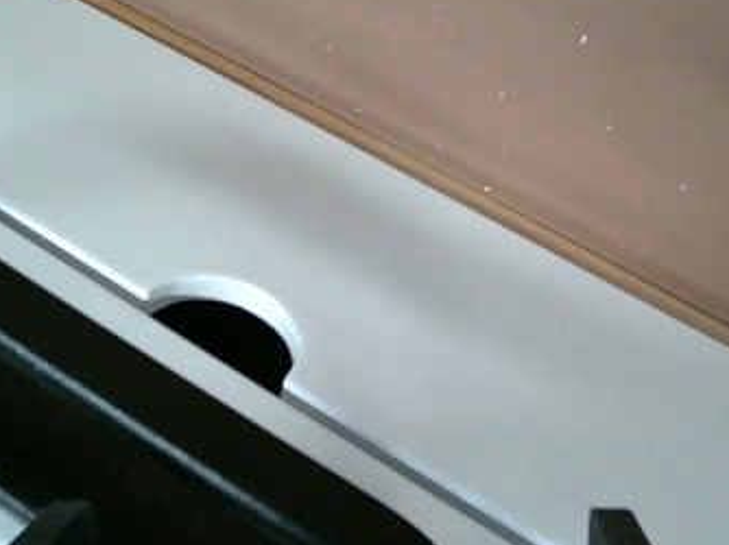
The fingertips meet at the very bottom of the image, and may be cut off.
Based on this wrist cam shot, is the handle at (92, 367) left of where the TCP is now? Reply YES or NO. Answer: YES.
